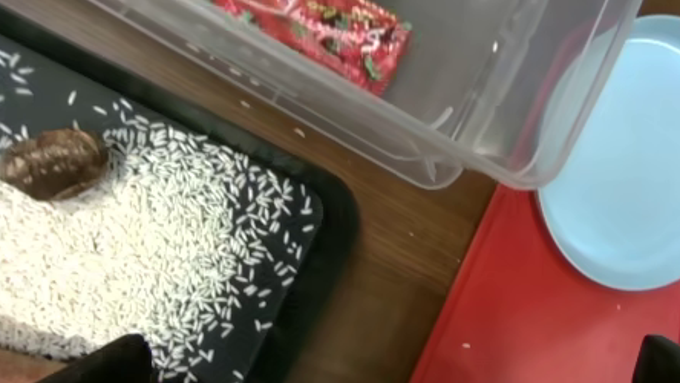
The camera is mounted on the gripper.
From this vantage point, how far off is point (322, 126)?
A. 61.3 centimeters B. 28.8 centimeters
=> B.
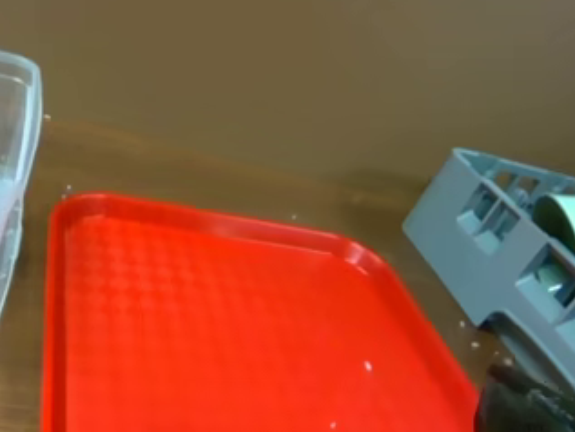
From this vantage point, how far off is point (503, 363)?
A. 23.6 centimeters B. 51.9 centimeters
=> B.
